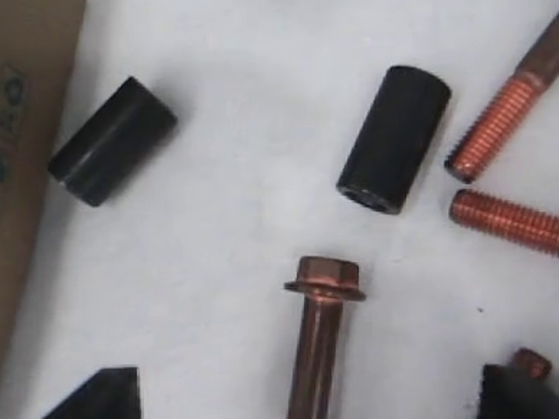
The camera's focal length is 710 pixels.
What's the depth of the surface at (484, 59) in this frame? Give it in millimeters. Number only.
180

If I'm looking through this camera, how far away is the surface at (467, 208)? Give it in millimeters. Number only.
167

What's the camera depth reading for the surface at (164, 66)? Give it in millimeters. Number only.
202

